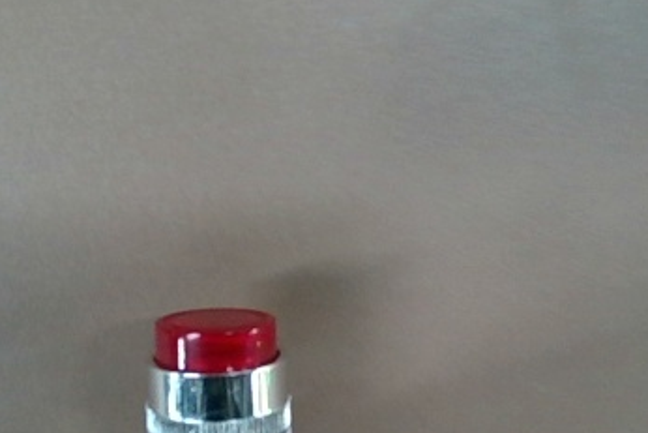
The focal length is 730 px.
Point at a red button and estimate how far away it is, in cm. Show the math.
Position in the image: (203, 340)
Edge pixels: (156, 340), (276, 340)
Apparent size = 276 - 156 = 120 px
Real size ≈ 2.3 cm
Distance = focal length · real size / apparent size = 730 · 2.3 / 120 = 14.0 cm
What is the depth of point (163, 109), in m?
0.160
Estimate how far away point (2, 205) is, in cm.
16.4
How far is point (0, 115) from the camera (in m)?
0.160
